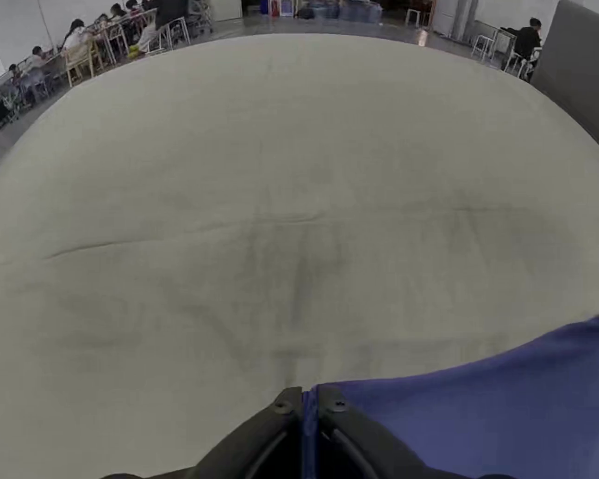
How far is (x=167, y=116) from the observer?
1.177 feet

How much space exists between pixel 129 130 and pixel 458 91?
2.070 ft

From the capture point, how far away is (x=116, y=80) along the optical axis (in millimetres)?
588

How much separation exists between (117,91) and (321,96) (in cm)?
53.5

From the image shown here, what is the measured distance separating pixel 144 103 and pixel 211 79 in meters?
0.137

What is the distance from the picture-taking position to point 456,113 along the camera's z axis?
0.370 m

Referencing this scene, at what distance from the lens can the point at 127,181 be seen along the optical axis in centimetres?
26.7

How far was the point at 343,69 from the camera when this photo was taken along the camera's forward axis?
1.531ft

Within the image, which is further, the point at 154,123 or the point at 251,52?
the point at 251,52

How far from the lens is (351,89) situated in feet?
1.306

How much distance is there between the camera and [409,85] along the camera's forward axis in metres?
0.431

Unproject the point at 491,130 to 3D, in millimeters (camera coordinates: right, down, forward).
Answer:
(322, -199, 351)

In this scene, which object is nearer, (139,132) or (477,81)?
(139,132)

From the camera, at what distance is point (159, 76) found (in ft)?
1.707

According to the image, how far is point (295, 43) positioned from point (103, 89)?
21.98 inches

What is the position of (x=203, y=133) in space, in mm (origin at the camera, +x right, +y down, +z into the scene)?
(-122, -140, 313)

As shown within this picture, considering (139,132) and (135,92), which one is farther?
(135,92)

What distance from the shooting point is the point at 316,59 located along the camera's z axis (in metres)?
0.510

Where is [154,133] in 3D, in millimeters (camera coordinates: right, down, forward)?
(-207, -159, 329)

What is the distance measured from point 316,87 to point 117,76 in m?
0.718

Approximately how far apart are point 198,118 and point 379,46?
642 millimetres
